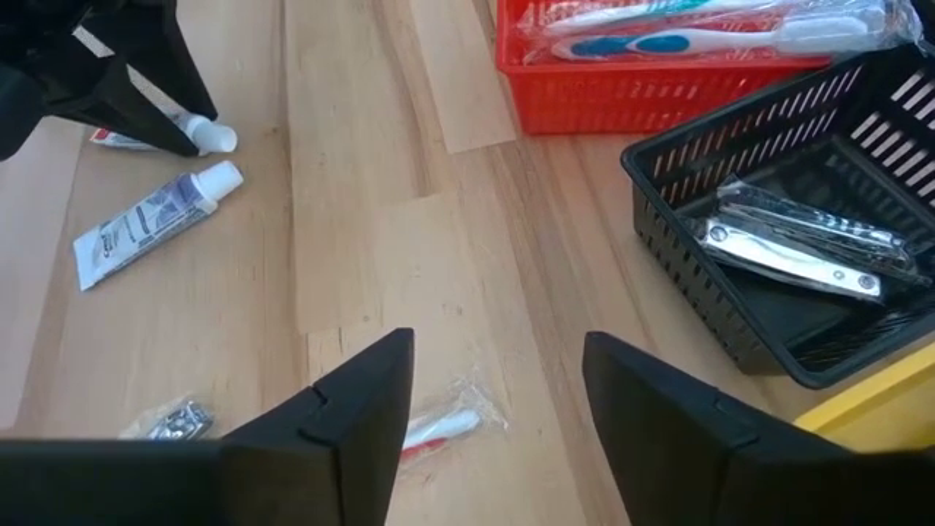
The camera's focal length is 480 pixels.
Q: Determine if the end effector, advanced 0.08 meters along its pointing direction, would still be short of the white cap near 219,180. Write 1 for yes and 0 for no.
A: 1
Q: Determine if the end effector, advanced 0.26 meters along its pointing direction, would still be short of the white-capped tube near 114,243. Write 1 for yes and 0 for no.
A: 0
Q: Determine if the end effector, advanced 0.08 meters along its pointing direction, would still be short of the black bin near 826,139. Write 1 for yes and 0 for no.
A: 1
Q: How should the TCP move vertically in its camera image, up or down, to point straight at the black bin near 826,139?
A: Up.
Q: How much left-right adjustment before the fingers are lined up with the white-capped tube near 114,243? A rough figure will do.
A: 0.20 meters left.
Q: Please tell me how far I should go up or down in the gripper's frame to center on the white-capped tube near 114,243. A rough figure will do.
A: 0.02 meters down.
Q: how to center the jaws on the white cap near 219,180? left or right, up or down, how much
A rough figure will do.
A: 0.15 meters left, 0.01 meters up.
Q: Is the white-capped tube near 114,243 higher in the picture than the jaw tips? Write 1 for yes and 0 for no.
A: 1.
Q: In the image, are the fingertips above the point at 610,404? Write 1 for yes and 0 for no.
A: 1.
